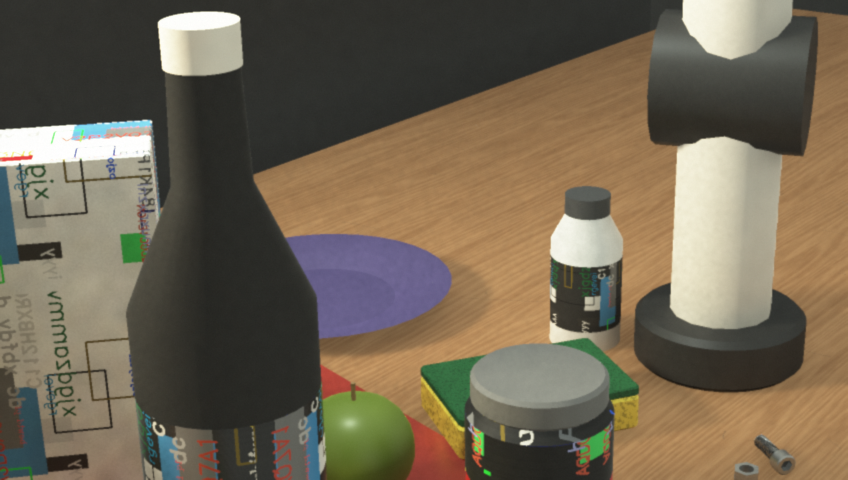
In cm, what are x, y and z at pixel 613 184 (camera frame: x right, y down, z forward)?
(16.9, -4.9, 125.4)

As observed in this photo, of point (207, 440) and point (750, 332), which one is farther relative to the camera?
point (750, 332)

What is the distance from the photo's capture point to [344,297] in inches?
40.20

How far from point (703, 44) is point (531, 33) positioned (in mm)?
1023

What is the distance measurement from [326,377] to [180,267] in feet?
1.275

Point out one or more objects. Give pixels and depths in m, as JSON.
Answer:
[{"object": "nut", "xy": [745, 471], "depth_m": 0.790}, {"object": "jar", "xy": [539, 416], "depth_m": 0.648}]

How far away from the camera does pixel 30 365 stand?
67.9cm

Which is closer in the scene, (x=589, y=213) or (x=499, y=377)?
(x=499, y=377)

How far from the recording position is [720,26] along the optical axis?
818 millimetres

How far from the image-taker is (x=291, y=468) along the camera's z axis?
56.1 cm

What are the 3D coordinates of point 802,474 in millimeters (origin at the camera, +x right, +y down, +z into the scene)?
(212, 132, 790)

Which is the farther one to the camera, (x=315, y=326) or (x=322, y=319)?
(x=322, y=319)

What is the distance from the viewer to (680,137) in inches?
33.68

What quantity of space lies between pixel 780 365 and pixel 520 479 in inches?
11.29

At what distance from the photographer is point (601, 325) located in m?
0.933

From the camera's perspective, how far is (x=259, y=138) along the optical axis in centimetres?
149.5

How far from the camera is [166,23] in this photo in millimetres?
520

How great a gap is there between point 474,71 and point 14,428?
1.146 metres
